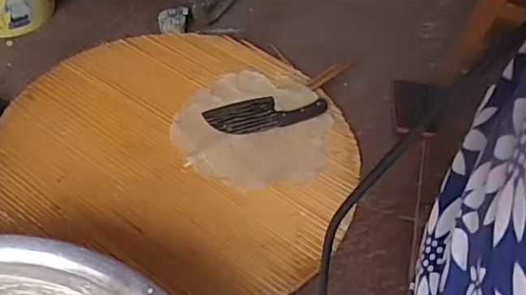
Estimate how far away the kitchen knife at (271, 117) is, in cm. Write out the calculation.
Edges: (208, 124), (326, 100)
Actual span across the line of sight ~ 24.1 cm
Span in pixels = sqrt((326 - 208)**2 + (124 - 100)**2) = 120 px
Focal length ~ 540 px
Distance from the camera = focal length * actual span / span in pixels = 540 * 24.1 / 120 = 108.5 cm
